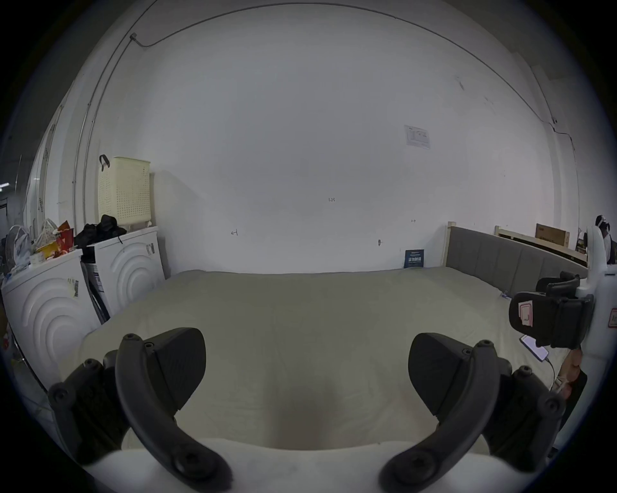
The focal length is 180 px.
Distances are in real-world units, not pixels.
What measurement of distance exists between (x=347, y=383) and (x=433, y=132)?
1647mm

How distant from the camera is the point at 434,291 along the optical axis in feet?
2.56

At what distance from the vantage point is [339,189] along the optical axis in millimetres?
1104

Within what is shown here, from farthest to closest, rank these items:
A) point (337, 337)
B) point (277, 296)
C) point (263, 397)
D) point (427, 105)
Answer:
1. point (427, 105)
2. point (277, 296)
3. point (337, 337)
4. point (263, 397)

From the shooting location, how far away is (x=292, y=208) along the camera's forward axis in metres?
1.12

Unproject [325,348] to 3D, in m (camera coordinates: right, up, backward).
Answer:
(0.050, -0.309, -0.500)

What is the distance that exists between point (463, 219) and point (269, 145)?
63.99 inches

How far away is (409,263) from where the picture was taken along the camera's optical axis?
122.4 centimetres

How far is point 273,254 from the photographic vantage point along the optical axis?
1175 millimetres

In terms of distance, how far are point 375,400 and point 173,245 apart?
4.888 ft

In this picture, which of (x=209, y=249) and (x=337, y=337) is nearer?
(x=337, y=337)

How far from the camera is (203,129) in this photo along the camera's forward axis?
968 mm

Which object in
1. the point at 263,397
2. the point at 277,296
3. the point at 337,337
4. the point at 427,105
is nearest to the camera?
the point at 263,397

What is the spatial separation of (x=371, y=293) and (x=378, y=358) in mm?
430

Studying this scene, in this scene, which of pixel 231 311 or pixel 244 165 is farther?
pixel 244 165

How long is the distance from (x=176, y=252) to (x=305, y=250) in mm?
977

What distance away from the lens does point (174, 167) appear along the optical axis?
101.3 centimetres

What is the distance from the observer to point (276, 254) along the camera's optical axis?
117.6 cm

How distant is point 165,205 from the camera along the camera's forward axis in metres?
1.07

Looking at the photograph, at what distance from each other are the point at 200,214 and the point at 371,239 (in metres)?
1.18

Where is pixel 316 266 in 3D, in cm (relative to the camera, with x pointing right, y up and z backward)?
(4.6, -12.6, -120.1)

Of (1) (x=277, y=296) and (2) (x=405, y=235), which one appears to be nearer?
(1) (x=277, y=296)

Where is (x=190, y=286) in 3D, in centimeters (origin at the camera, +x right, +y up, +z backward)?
(-67.2, -22.1, -88.0)
